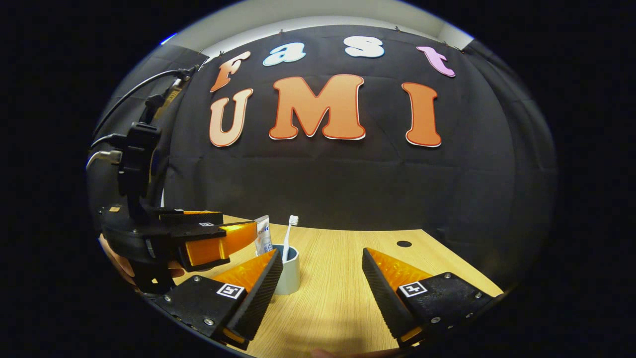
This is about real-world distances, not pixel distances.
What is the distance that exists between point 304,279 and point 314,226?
313 mm

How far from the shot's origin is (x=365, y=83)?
0.453 meters

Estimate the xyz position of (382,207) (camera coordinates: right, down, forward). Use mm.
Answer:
(227, 98, 531)

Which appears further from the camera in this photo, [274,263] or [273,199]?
[273,199]

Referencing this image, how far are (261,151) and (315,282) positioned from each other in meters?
0.527

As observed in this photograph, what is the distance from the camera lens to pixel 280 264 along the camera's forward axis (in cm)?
13.2

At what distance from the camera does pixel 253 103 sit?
1.777ft

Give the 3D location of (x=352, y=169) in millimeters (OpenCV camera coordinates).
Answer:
(111, -52, 526)

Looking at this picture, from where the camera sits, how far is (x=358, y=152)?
0.511m

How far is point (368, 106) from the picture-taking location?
47.0cm

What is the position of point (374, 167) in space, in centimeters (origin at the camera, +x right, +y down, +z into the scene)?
(18.5, -6.0, 51.1)

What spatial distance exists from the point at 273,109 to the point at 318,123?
197mm

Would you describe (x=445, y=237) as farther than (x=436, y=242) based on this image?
Yes

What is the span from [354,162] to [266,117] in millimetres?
390

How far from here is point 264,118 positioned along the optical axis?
1.790ft

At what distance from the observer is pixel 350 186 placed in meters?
0.538

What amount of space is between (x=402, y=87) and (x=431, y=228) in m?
0.641

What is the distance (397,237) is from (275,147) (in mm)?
572

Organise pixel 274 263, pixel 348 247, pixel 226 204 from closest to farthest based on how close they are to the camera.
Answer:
pixel 274 263 < pixel 348 247 < pixel 226 204

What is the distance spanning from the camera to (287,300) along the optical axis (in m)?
0.205

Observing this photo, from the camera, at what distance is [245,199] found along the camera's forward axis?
2.049ft

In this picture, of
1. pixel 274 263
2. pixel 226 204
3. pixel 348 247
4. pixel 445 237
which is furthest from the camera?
pixel 226 204

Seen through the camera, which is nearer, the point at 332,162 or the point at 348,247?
the point at 348,247
